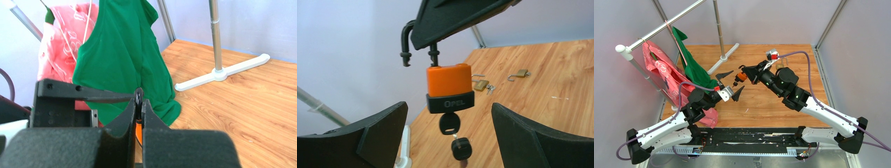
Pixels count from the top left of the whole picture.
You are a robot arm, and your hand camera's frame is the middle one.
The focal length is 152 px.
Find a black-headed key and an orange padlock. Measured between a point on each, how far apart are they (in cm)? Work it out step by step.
Black-headed key: at (450, 123), depth ≈ 14.6 cm
Orange padlock: at (449, 82), depth ≈ 13.4 cm
Gap across the image ≈ 3.9 cm
Depth gap = 14.6 - 13.4 = 1.2 cm
Total distance = √(gap across the image² + depth gap²) = √(3.9² + 1.2²) = 4.1 cm
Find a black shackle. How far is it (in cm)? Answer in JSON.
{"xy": [403, 42], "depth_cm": 13.2}
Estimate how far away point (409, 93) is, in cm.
72.9
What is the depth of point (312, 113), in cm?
51.6
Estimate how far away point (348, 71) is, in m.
0.561
